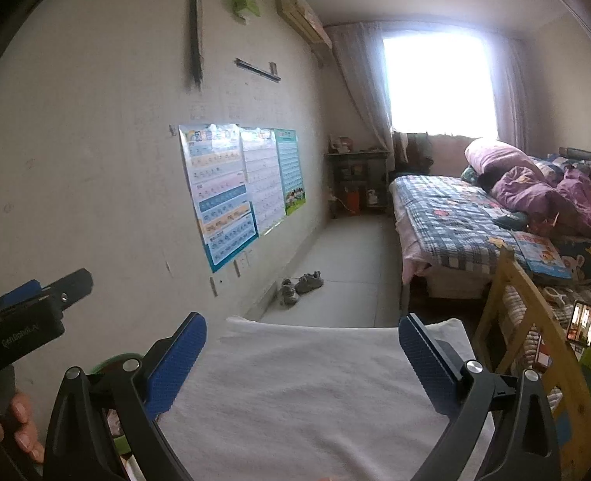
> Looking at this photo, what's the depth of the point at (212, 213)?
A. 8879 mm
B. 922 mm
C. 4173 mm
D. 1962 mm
B. 922 mm
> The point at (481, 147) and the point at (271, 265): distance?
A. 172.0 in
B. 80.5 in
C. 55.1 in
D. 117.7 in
B. 80.5 in
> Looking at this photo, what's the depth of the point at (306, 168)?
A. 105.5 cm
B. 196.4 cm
B. 196.4 cm
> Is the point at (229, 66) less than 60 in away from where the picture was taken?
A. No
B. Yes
B. Yes
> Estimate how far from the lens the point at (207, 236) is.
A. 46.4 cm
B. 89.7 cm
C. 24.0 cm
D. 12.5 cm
B. 89.7 cm
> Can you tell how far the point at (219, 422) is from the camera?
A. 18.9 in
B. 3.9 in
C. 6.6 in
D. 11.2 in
D. 11.2 in
